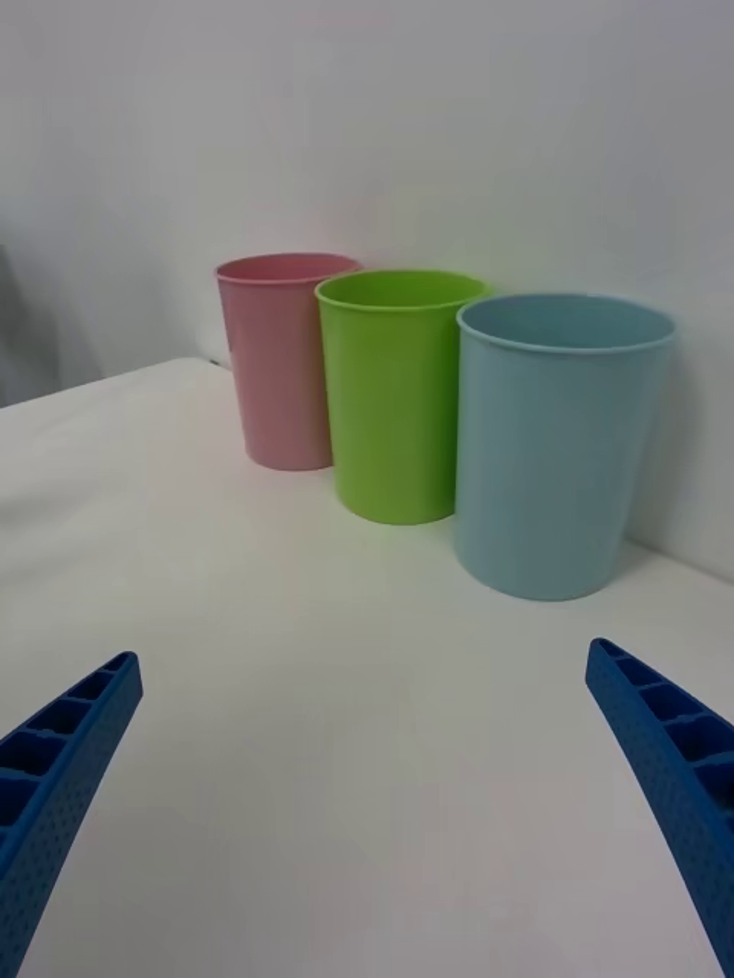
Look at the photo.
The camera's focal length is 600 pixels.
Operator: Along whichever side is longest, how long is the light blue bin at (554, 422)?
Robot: It comes to about 26.1 cm.
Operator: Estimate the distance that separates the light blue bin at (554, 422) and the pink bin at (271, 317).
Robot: roughly 32.9 cm
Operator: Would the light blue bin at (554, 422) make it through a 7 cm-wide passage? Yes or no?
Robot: No.
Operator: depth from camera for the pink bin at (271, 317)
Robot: Approximately 62.2 cm.
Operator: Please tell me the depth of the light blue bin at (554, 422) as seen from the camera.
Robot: Looks like 42.8 cm.
